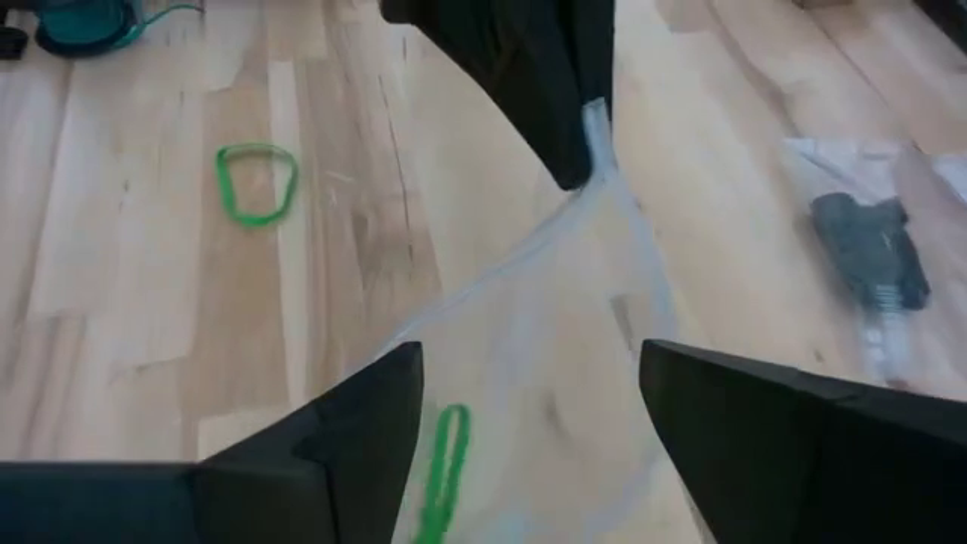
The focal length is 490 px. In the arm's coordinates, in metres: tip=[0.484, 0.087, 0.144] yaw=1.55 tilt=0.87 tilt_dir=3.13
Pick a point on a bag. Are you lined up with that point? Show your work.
Bag: pixel (538, 446)
Where the gripper would land, going straight down: (510, 459)
Error right in the picture: about 0.014 m
Error up in the picture: about 0.006 m
Picture right, in the arm's axes = (cos(yaw), sin(yaw)) = (cos(1.55), sin(1.55)) = (0.021, 1.000)
Picture up, in the arm's axes = (-sin(yaw), cos(yaw)) = (-1.000, 0.021)
Move = error right * picture right + error up * picture up = 0.014 * (0.021, 1.000) + 0.006 * (-1.000, 0.021) = (-0.006, 0.014) m
Target = tip + move = (0.484, 0.087) + (-0.006, 0.014) = (0.478, 0.101) m
Length of the move = sqrt((-0.006)^2 + 0.014^2) = 0.015 m
Lined up (within 0.02 m)? 0.015 < 0.02, so yes
